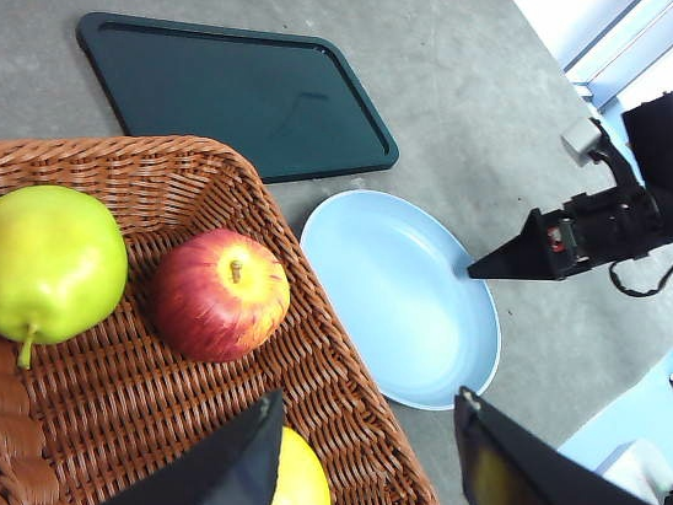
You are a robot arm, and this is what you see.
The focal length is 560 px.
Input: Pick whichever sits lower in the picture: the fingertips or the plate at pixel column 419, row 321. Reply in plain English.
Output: The fingertips are lower in the picture.
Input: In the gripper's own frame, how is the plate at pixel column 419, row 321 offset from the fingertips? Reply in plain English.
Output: Measured from the fingertips in the gripper frame, the plate at pixel column 419, row 321 lies 0.043 m right, 0.120 m down and 0.333 m forward.
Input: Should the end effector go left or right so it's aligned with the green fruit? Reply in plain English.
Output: To bring the tool in line with the green fruit, nudge it left.
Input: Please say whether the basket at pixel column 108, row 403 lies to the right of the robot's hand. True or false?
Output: false
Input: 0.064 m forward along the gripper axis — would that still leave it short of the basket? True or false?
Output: true
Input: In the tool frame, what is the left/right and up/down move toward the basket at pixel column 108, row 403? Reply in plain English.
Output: In the tool frame, pointing the fingers straight at the basket at pixel column 108, row 403 calls for a shift of 0.141 m left and 0.089 m down.
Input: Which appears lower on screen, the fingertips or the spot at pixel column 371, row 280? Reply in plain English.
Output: The fingertips are lower in the photo.
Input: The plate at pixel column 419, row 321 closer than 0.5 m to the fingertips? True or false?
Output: true
